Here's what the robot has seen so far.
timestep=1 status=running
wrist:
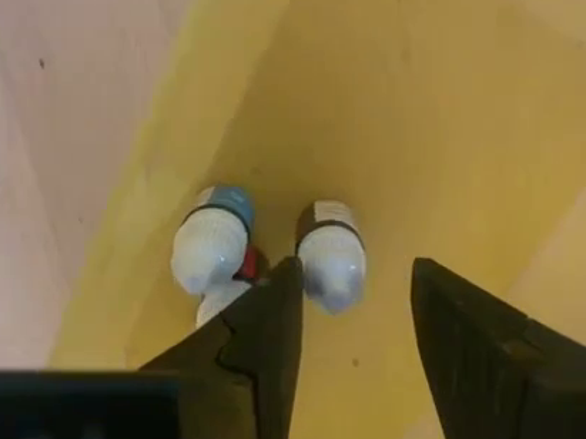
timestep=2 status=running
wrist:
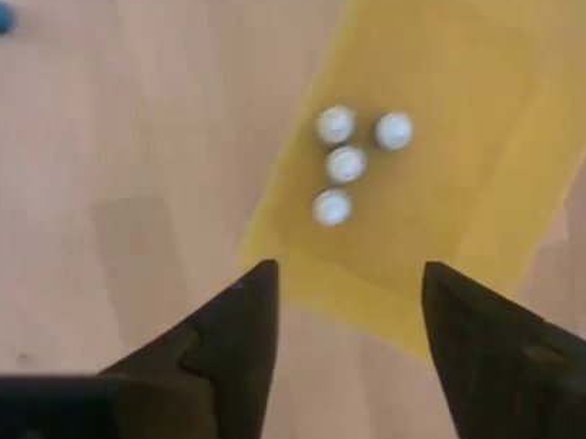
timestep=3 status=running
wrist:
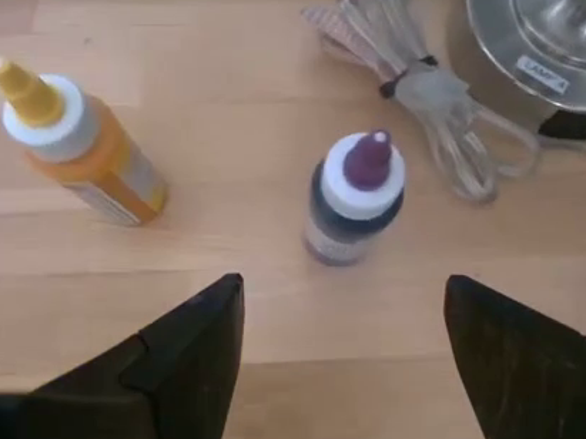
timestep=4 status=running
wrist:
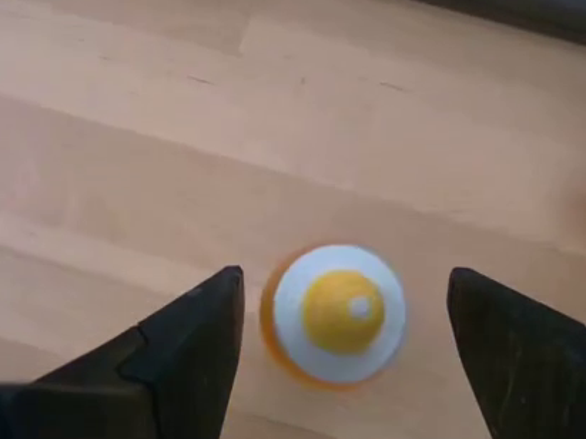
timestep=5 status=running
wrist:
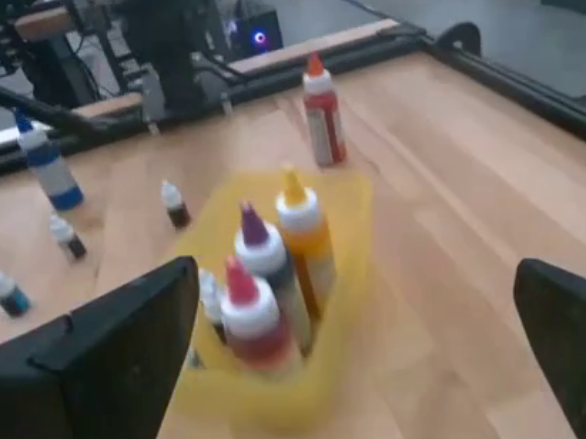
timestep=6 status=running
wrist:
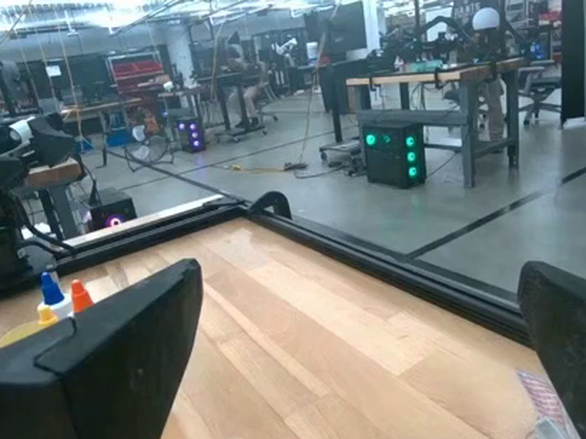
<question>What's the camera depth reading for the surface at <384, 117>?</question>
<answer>About 3394 mm from the camera.</answer>
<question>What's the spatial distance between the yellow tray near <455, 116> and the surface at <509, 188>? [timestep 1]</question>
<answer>I'd say 30 mm.</answer>
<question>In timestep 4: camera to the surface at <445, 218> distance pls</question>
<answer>Estimated at 180 mm.</answer>
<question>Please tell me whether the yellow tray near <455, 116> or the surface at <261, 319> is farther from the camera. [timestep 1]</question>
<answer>Probably the yellow tray near <455, 116>.</answer>
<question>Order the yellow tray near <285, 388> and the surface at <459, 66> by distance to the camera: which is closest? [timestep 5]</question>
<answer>Looks like the yellow tray near <285, 388>.</answer>
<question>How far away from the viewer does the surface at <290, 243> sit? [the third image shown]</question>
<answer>Looks like 238 mm.</answer>
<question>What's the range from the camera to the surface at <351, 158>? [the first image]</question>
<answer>Its depth is about 137 mm.</answer>
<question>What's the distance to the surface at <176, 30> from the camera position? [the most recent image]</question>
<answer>Roughly 4624 mm from the viewpoint.</answer>
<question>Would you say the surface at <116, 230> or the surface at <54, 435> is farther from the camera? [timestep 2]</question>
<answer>My answer is the surface at <116, 230>.</answer>
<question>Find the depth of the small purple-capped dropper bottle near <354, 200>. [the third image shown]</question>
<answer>The small purple-capped dropper bottle near <354, 200> sits about 150 mm away.</answer>
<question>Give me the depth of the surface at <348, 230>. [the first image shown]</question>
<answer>The camera is 117 mm from the surface at <348, 230>.</answer>
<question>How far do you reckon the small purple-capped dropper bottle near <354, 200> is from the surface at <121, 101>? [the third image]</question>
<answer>My estimate is 166 mm.</answer>
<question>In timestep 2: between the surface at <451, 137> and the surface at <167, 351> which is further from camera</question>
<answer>The surface at <451, 137> is deeper.</answer>
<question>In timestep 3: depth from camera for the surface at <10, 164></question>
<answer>Approximately 249 mm.</answer>
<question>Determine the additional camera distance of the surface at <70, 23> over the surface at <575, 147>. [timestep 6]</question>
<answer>The surface at <70, 23> sits 637 mm further back.</answer>
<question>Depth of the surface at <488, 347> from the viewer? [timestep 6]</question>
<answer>About 367 mm.</answer>
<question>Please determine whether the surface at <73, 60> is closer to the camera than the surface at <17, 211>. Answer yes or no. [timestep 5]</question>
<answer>no</answer>
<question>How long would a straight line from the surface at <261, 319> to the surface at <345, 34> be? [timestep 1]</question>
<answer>Just about 86 mm.</answer>
